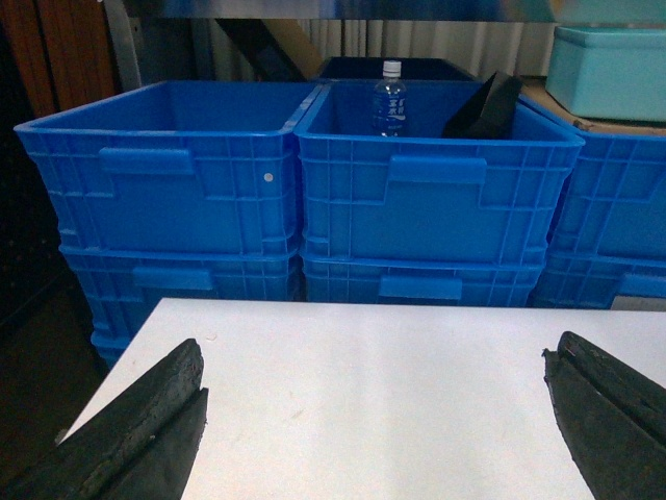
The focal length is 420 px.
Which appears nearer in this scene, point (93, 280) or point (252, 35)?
point (93, 280)

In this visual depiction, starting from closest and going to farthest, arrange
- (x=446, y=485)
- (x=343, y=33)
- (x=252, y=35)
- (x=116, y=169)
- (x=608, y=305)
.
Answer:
(x=446, y=485) → (x=116, y=169) → (x=608, y=305) → (x=252, y=35) → (x=343, y=33)

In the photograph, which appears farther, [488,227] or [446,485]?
[488,227]

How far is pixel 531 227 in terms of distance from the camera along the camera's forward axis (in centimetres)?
49.7

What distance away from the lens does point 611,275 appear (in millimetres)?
557

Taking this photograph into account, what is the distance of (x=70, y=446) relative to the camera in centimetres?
7.0

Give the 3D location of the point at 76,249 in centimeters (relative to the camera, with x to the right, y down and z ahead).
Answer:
(-33.8, -1.4, 53.2)

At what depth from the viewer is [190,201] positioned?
19.47 inches

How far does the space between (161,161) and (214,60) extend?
796mm

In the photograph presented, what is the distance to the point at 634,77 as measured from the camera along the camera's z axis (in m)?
0.52

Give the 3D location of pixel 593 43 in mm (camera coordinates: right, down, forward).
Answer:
(308, -267, 514)

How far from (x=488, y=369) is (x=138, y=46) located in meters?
0.76

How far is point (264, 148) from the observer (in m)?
0.46

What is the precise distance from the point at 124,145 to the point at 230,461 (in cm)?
34.7

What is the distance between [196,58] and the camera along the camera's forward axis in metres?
1.07

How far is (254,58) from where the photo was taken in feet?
4.04

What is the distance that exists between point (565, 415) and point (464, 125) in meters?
0.68

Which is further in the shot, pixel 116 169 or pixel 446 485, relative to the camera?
pixel 116 169

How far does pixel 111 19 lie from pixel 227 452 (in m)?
0.71

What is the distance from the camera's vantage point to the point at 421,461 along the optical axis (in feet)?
1.15

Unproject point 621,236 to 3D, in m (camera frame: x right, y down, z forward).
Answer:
(0.356, -0.030, 0.533)

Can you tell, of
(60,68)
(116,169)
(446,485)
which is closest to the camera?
(446,485)

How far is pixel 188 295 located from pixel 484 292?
1.283 ft
